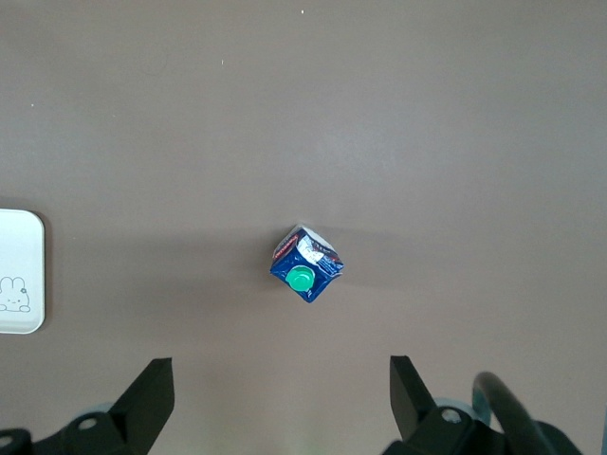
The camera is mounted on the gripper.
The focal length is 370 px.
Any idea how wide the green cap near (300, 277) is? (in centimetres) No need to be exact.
~3cm.
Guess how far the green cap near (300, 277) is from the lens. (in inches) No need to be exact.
~17in.
